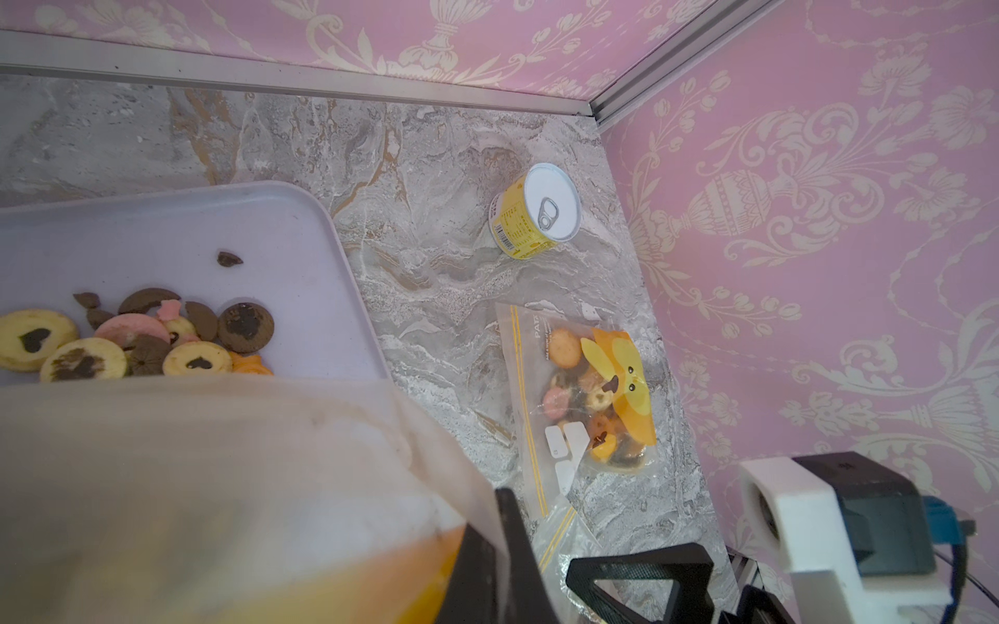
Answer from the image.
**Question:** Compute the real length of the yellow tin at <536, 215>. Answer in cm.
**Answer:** 9.5 cm.

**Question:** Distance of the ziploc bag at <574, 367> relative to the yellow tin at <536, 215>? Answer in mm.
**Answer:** 152 mm.

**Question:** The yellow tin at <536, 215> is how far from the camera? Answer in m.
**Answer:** 0.327 m.

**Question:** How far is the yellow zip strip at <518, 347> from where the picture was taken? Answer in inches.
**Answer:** 13.5 in.

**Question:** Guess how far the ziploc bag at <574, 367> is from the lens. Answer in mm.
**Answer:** 368 mm.

